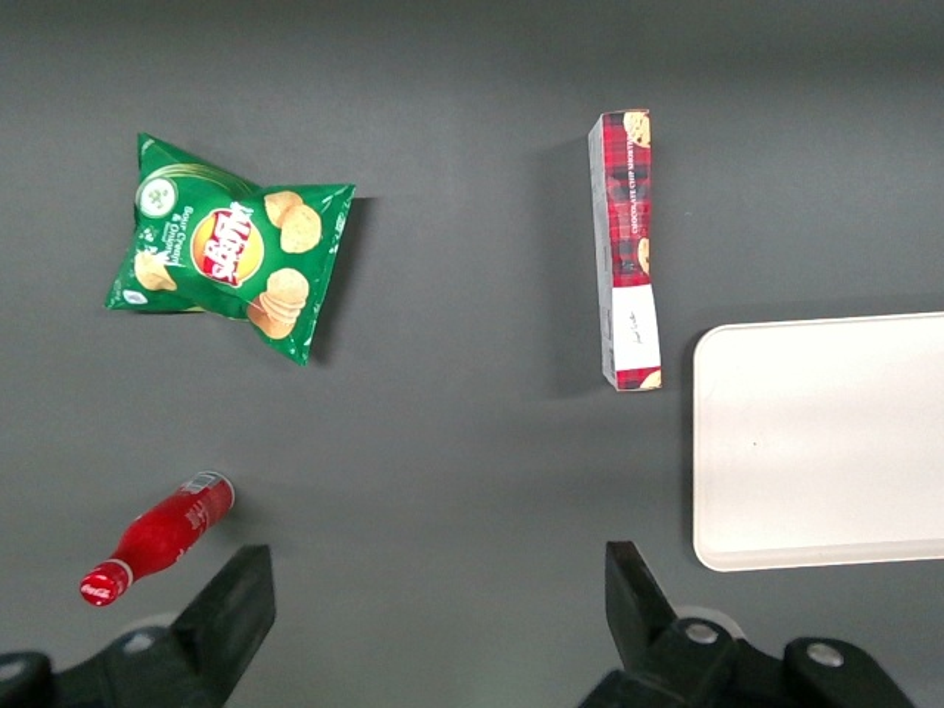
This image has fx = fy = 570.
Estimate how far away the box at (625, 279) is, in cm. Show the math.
Real size ≈ 23.6 cm
Edges: (618, 111), (630, 390)
Size in pixels = √((630 - 618)² + (390 - 111)²) = 279 px
Depth = focal length × real size / size in pixels = 570 × 23.6 / 279 = 48.2 cm
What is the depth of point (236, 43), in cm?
54.3
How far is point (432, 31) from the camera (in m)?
0.543
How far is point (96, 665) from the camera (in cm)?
10.0
